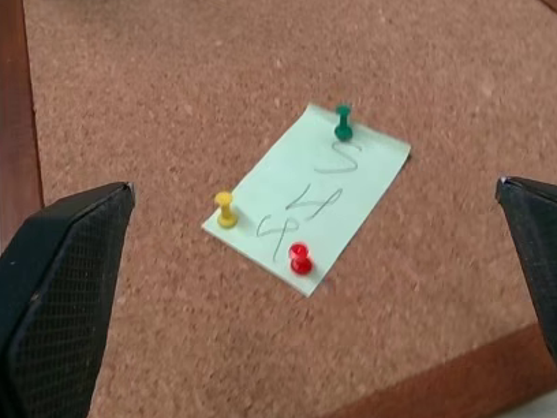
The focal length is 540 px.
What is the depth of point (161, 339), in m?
0.178
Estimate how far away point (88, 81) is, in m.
0.263
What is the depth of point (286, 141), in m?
0.227
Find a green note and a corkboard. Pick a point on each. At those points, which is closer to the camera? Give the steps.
Green note: pixel (310, 194), depth ~ 20.9 cm
Corkboard: pixel (176, 26), depth ~ 28.4 cm
Comparison: 20.9 < 28.4
Closer: green note
